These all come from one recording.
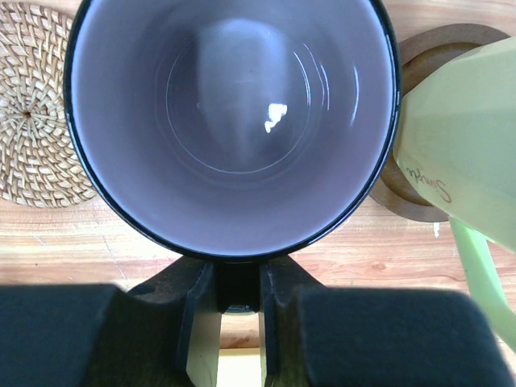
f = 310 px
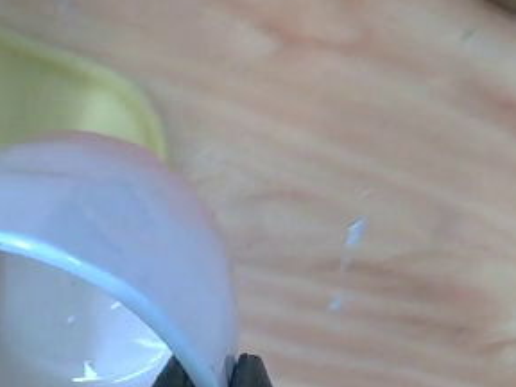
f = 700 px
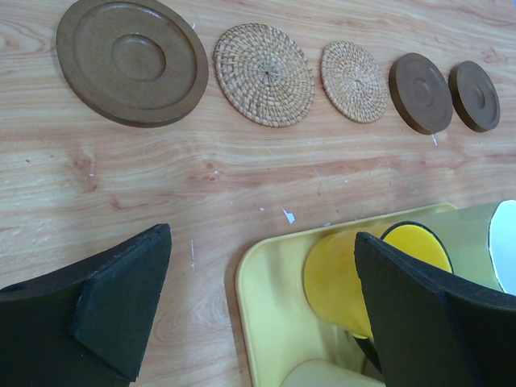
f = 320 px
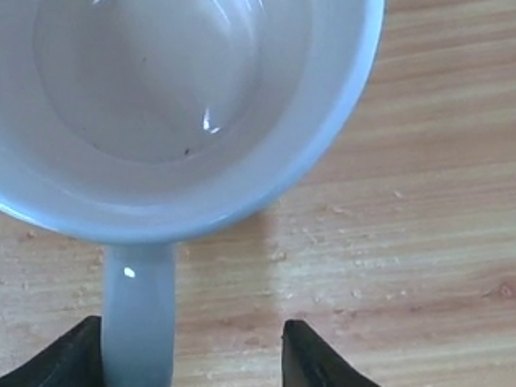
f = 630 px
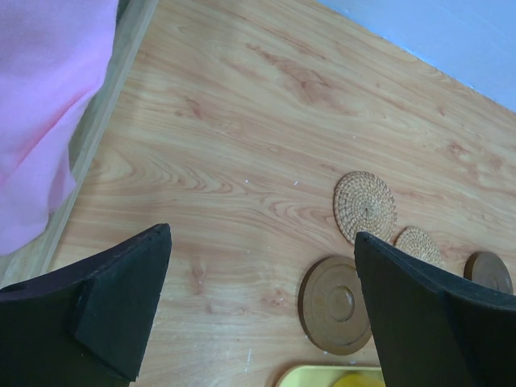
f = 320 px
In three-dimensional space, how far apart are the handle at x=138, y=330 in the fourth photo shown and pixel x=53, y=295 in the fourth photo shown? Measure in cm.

9.2

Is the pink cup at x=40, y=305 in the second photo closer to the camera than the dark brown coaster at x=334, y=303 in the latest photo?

yes

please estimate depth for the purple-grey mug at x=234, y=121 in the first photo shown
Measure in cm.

13.9

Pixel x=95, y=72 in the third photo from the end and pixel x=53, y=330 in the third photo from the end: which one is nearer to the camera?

pixel x=53, y=330 in the third photo from the end

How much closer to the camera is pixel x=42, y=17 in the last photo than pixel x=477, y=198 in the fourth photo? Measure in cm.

7.1

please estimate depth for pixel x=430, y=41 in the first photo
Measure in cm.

16.1

